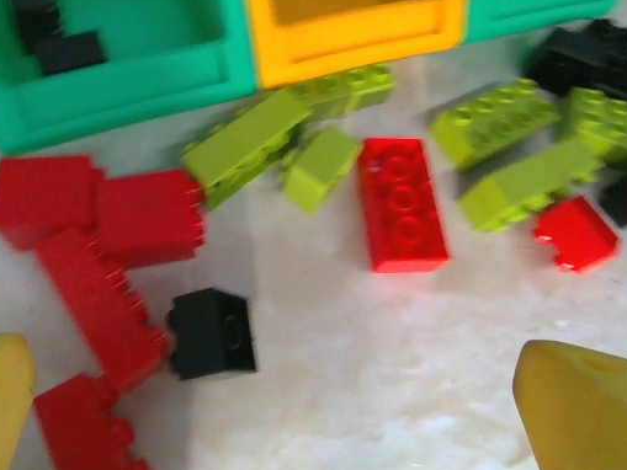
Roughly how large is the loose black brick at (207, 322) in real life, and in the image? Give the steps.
Physical span ≈ 3.1 cm
Edges: (203, 290), (214, 374)
Span in the image = √((214 - 203)² + (374 - 290)²) = 85 px
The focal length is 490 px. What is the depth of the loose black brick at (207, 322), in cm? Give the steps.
Depth = focal length · physical span / span in the image = 490 · 3.1 / 85 = 17.9 cm
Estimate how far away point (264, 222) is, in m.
0.239
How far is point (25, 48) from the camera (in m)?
0.258
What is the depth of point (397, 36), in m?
0.255
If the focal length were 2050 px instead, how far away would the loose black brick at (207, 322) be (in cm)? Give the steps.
Depth = focal length · physical span / span in the image = 2050 · 3.1 / 85 = 74.8 cm
